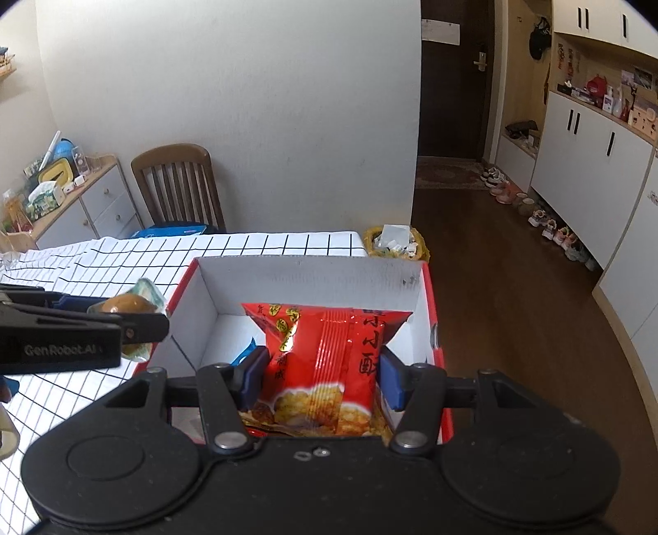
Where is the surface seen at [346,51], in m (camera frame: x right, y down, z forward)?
(0.081, -0.796, 0.844)

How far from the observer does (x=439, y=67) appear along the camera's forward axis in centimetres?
203.1

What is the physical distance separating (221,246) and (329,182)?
0.769m

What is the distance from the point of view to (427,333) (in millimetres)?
287

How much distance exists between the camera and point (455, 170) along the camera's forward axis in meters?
2.451

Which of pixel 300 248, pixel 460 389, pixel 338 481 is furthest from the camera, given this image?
pixel 300 248

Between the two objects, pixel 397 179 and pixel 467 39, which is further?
pixel 467 39

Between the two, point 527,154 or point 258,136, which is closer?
point 258,136

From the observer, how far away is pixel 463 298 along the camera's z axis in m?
1.421

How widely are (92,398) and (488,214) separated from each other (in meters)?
2.337

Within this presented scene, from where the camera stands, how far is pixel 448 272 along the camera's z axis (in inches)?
61.44

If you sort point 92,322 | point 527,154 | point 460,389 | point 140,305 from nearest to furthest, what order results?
point 460,389
point 92,322
point 140,305
point 527,154

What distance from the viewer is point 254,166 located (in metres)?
1.161

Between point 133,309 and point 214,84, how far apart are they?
3.600 feet

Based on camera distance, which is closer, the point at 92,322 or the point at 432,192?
the point at 92,322

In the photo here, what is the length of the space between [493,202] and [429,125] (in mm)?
938

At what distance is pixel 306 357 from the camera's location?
125 mm

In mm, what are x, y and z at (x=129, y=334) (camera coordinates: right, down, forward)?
(-101, 28, 136)

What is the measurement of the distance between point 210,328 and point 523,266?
1.781 metres

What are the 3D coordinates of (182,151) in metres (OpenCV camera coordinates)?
(-0.551, -0.506, 1.033)

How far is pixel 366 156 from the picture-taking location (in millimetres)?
1128

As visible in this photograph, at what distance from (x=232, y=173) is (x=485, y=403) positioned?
50.37 inches

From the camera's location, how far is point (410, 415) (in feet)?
0.219
